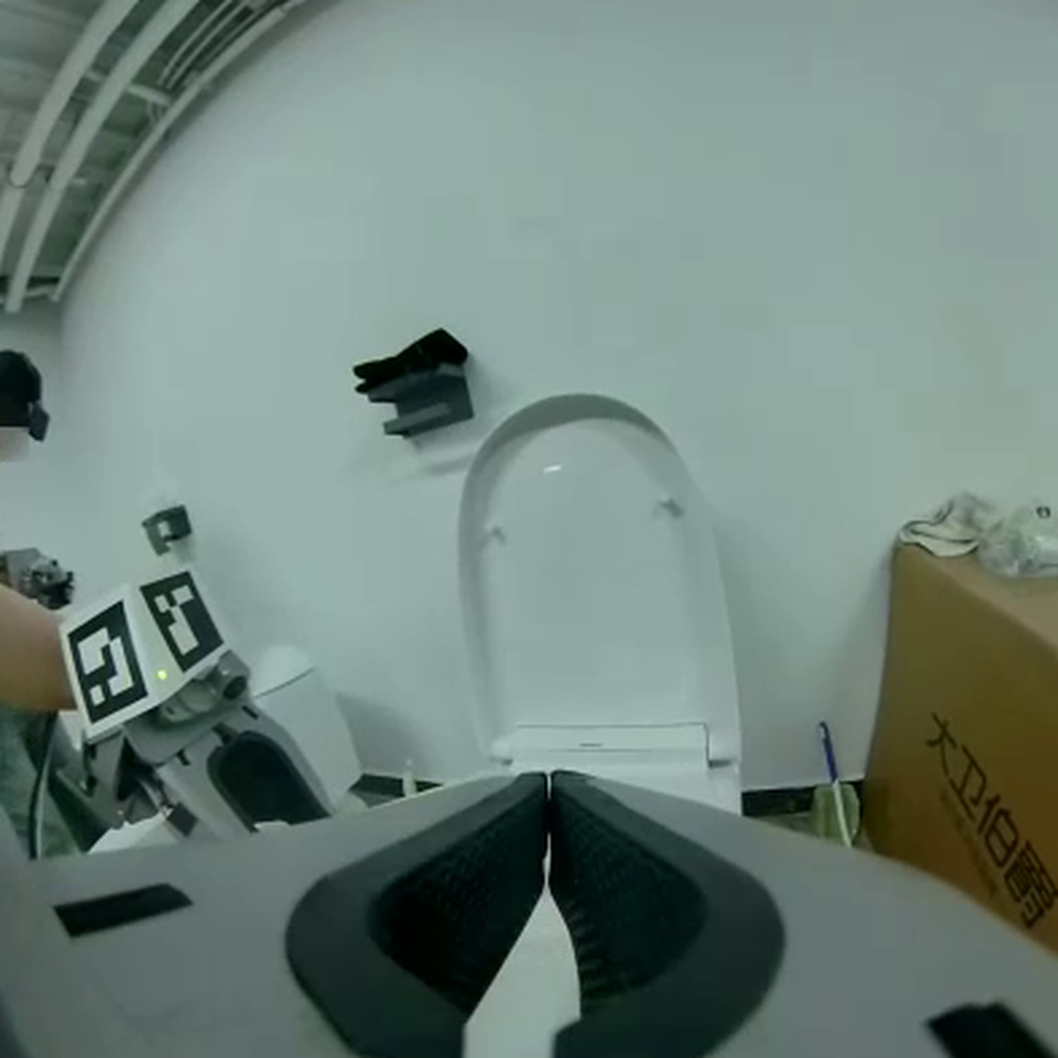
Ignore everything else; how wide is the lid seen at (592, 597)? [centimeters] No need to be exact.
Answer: About 37 cm.
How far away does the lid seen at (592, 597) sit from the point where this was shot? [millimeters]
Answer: About 566 mm.
